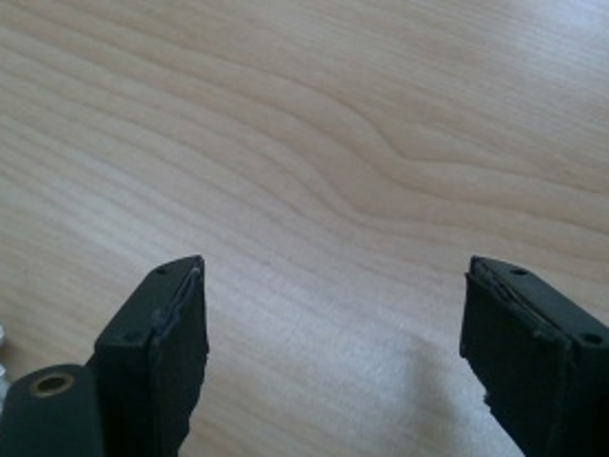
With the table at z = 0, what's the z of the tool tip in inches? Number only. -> 0.8
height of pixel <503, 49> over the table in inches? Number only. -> 0.0
